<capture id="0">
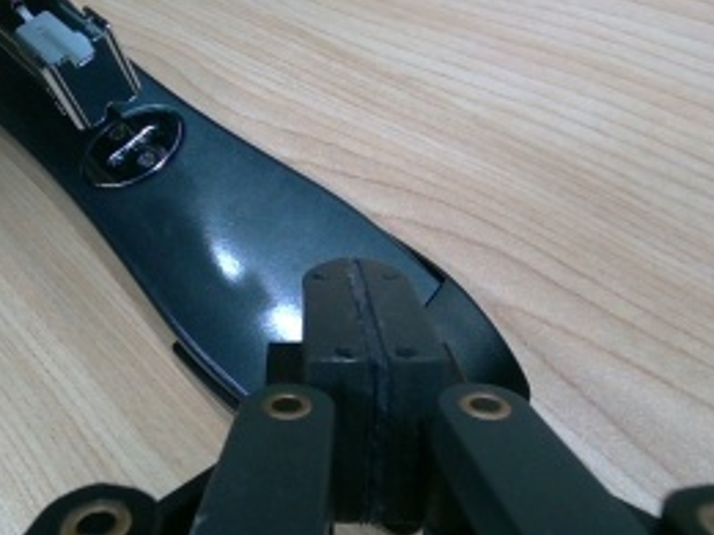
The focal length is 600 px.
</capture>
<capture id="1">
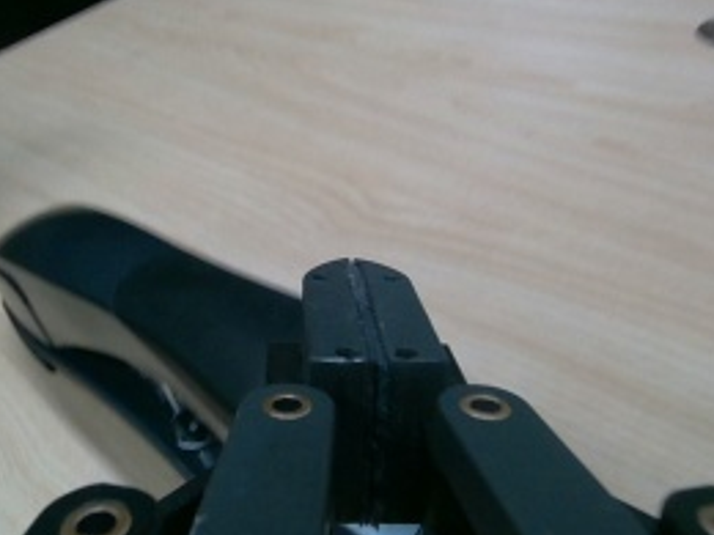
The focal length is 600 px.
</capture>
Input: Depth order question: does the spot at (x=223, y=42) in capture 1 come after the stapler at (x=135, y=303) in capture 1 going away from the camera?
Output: yes
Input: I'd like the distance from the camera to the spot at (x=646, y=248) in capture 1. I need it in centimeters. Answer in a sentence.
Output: Along the camera's viewing axis, the spot at (x=646, y=248) in capture 1 is 27.5cm out.
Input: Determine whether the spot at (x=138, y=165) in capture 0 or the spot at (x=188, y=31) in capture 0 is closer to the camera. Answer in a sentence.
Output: Weighing the spot at (x=138, y=165) in capture 0 against the spot at (x=188, y=31) in capture 0 for camera distance, the nearer is the spot at (x=138, y=165) in capture 0.
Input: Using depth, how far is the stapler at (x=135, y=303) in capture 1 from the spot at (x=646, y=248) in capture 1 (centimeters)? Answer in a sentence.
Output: The estimated distance from the spot at (x=646, y=248) in capture 1 to the stapler at (x=135, y=303) in capture 1 is 21.8cm.
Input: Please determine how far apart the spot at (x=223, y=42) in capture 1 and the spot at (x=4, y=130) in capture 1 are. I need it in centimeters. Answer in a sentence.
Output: The distance from the spot at (x=223, y=42) in capture 1 to the spot at (x=4, y=130) in capture 1 is 18.8cm.
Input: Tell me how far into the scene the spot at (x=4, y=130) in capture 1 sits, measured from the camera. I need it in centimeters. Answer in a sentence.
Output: The scene depth at the spot at (x=4, y=130) in capture 1 is 42.4cm.
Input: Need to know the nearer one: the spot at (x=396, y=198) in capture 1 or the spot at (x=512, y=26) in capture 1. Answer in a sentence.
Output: Between the spot at (x=396, y=198) in capture 1 and the spot at (x=512, y=26) in capture 1, the one that comes first in depth is the spot at (x=396, y=198) in capture 1.
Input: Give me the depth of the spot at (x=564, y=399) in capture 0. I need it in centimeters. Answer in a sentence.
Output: Seen from the camera, the spot at (x=564, y=399) in capture 0 lies at a depth of 12.1cm.
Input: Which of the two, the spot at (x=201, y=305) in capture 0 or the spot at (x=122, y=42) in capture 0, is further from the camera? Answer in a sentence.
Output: Looking at the spot at (x=201, y=305) in capture 0 and the spot at (x=122, y=42) in capture 0, the one further back is the spot at (x=122, y=42) in capture 0.
